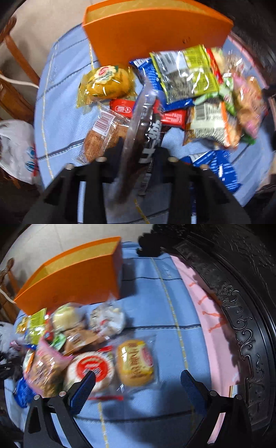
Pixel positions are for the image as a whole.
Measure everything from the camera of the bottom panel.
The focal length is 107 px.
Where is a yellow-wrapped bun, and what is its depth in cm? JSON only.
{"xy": [134, 363], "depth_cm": 14.1}
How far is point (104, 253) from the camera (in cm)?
12.6
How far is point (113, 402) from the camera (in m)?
0.150
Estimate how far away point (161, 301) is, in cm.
23.1
